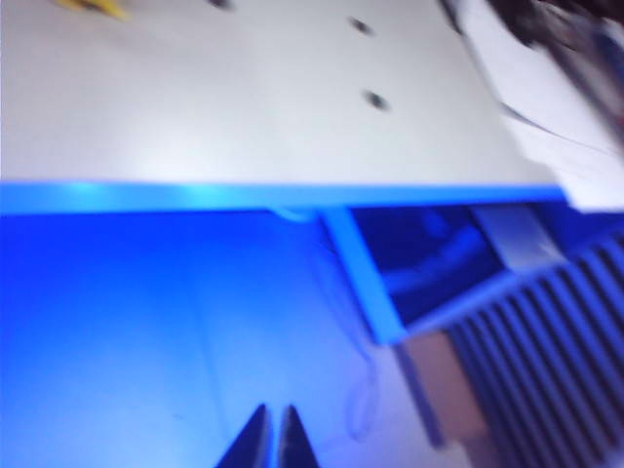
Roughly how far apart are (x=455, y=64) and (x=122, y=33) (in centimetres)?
35.8

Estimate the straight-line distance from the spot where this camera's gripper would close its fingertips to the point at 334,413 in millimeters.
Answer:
1008

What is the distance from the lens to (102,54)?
0.793 feet

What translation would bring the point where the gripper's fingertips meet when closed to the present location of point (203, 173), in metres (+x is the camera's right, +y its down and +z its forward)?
(-0.053, -0.071, 0.140)

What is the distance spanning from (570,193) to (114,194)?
1.448ft

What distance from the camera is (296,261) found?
47.04 inches

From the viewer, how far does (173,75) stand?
26.0 centimetres

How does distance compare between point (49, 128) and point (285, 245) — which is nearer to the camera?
point (49, 128)

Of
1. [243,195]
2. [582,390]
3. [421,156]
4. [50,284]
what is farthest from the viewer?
[582,390]

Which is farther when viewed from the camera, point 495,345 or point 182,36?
point 495,345

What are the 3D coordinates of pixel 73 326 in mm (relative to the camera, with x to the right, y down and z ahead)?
(-467, 172, 843)

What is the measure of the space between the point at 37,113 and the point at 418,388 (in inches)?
45.59

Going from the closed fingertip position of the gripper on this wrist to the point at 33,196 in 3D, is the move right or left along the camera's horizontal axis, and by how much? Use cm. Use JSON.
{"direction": "left", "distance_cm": 11.3}

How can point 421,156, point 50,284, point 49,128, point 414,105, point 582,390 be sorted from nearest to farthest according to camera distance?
point 49,128
point 421,156
point 414,105
point 50,284
point 582,390

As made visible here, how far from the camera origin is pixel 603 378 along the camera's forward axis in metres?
0.974

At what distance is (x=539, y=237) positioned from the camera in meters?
1.000

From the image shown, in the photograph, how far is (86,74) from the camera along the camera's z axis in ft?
0.751

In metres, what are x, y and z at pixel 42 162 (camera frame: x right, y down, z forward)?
(-0.121, -0.032, 0.193)

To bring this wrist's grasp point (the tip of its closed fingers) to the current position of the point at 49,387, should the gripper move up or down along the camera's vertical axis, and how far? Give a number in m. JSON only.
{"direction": "down", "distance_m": 0.228}

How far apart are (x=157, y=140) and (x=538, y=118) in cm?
46.4

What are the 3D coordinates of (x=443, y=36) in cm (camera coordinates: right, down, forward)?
(14.2, -23.0, 51.6)

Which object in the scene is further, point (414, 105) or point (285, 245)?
point (285, 245)

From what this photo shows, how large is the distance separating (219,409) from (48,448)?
29.9 cm

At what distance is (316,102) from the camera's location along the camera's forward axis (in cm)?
31.9

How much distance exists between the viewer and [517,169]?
1.414 feet

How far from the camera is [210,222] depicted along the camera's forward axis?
1115 millimetres

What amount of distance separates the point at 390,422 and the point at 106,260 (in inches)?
29.91
